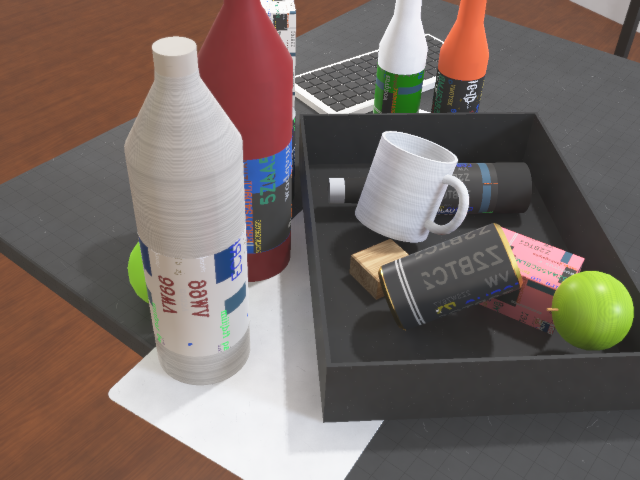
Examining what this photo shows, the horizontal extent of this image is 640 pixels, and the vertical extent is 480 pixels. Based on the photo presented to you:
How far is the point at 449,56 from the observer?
885 mm

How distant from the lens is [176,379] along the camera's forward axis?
2.200 ft

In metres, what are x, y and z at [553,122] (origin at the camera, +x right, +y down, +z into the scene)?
(0.336, -0.169, 1.052)

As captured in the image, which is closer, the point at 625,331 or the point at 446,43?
the point at 625,331

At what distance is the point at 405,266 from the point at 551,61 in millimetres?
683

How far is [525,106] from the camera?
42.71 inches

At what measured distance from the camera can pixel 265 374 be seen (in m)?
0.680

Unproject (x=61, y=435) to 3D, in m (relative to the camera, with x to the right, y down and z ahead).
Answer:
(-0.600, 0.454, 1.695)

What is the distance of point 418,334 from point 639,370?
0.661ft

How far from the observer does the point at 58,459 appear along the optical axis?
1.647 meters

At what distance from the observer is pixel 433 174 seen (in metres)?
0.737

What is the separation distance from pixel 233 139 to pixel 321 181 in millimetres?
378

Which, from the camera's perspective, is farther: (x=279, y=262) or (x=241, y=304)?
(x=279, y=262)

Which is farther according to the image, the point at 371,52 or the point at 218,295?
the point at 371,52

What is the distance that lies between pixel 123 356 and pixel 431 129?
1239 millimetres

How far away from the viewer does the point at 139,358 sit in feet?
6.164

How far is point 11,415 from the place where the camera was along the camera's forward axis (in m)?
1.732
